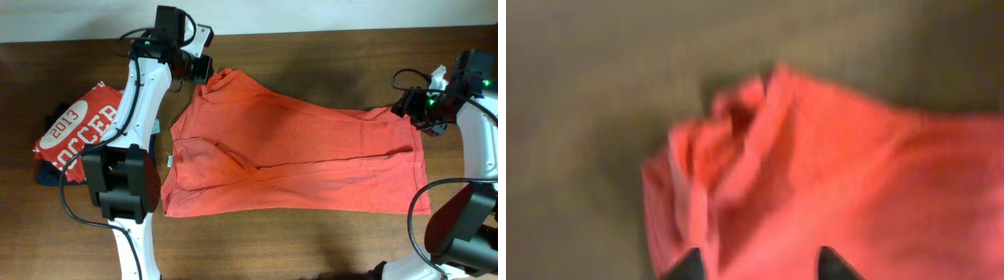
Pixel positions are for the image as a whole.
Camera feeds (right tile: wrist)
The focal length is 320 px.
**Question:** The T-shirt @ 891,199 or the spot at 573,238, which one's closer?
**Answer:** The spot at 573,238 is nearer the lens.

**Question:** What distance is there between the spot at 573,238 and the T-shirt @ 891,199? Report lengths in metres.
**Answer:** ~0.238 metres

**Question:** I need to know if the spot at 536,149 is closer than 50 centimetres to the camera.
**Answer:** yep

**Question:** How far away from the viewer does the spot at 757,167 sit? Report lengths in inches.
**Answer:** I'd say 9.4 inches.

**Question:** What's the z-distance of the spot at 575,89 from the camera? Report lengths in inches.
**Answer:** Around 9.2 inches.

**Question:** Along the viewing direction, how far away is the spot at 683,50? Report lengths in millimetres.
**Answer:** That's 248 millimetres.

